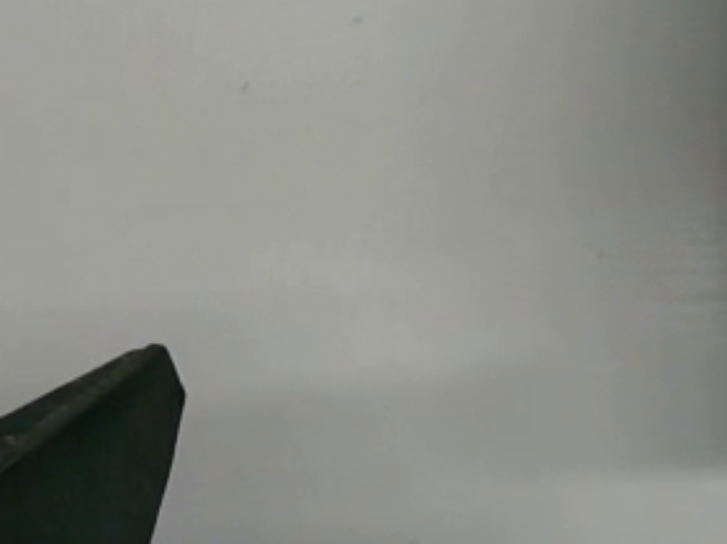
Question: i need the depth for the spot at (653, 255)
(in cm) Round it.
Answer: 30 centimetres

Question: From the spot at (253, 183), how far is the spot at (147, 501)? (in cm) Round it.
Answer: 19 centimetres

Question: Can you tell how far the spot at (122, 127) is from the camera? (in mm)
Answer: 332 millimetres

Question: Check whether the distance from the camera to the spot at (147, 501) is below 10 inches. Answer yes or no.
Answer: yes

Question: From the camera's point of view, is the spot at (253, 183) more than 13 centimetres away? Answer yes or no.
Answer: yes

